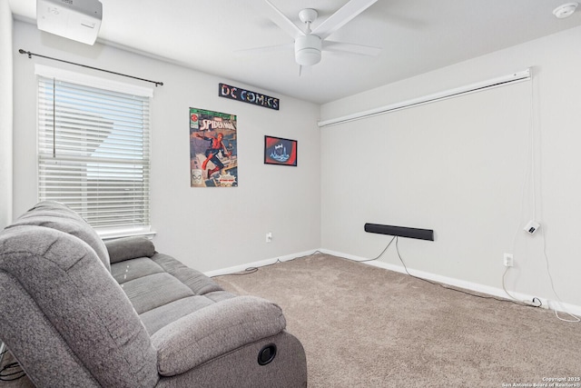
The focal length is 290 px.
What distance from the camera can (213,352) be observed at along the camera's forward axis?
3.31ft

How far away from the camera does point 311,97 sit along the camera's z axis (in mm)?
4434

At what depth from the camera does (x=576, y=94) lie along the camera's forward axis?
8.30ft

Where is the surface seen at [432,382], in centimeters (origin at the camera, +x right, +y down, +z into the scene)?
(80, 106, 163)

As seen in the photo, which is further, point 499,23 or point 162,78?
point 162,78

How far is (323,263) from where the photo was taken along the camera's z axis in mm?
4152

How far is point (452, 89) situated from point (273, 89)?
7.30 ft

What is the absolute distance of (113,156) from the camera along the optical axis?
9.52 feet

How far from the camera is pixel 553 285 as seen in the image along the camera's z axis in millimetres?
2643

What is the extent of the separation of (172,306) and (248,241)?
2417 millimetres

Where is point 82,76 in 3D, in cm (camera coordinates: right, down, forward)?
(-194, -109, 268)

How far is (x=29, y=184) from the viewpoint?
2473 millimetres

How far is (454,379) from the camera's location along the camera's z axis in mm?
1656

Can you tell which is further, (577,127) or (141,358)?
(577,127)

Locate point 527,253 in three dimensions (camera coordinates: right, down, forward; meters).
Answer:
(2.30, 0.57, 2.79)

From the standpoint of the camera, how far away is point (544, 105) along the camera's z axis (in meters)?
2.69

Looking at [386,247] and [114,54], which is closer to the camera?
[114,54]

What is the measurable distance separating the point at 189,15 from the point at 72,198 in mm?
1942

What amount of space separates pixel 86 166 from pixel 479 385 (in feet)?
11.4

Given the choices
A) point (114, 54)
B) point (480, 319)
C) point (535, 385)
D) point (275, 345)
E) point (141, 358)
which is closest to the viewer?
point (141, 358)

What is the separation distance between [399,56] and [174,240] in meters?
3.17

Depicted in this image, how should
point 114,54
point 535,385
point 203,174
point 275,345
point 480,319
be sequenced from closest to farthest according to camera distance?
point 275,345 → point 535,385 → point 480,319 → point 114,54 → point 203,174

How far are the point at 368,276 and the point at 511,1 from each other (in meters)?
2.90
